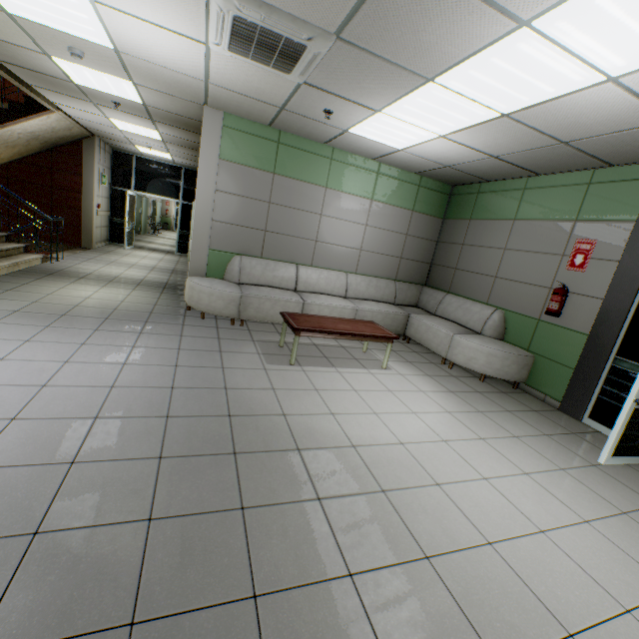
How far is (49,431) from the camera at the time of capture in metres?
2.23

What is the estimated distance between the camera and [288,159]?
18.5ft

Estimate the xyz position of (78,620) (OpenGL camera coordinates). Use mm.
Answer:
(-965, -1205, -1279)

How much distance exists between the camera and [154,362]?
3.52m

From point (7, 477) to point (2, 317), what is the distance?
3084mm

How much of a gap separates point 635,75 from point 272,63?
10.1ft

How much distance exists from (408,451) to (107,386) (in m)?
2.77

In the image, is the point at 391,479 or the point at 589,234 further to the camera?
the point at 589,234

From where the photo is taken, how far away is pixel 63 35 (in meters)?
3.63

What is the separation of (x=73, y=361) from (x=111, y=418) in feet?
3.81

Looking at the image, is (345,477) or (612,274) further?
(612,274)

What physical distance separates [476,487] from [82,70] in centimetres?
702

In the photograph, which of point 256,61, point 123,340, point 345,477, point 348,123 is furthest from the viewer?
point 348,123

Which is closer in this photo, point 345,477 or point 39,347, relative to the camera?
point 345,477

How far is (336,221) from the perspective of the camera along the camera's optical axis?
6.25 m

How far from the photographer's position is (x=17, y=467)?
6.24 feet

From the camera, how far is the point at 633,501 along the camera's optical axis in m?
2.77

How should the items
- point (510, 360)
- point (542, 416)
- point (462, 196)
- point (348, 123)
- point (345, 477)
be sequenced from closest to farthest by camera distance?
point (345, 477) → point (542, 416) → point (348, 123) → point (510, 360) → point (462, 196)

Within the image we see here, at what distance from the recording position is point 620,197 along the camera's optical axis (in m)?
4.10

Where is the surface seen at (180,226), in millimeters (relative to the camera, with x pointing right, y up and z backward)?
(-5436, 3643, -12469)

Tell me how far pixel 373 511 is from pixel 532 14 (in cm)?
340

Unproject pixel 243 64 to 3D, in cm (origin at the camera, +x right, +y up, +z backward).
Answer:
(-83, 276, -346)

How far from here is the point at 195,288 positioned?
523 cm
